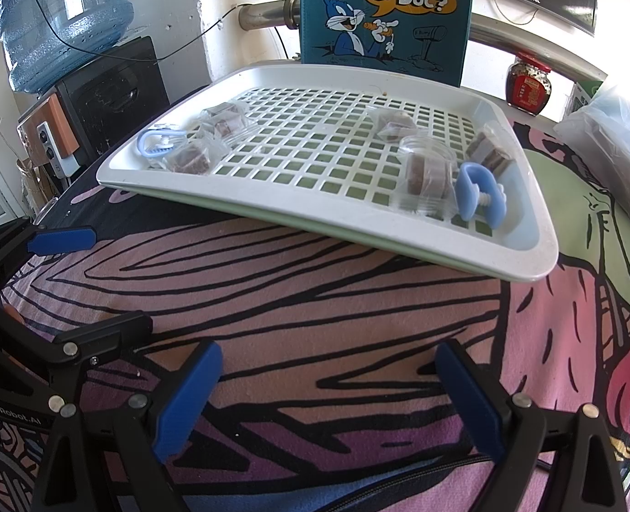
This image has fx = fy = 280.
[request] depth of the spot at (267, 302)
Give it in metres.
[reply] about 0.134 m
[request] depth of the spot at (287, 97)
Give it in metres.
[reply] about 0.276 m
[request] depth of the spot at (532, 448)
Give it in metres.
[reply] about 0.040 m
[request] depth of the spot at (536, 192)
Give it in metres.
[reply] about 0.126 m
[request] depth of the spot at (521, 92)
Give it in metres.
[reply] about 0.306 m
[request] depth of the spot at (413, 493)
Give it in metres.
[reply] about 0.074 m
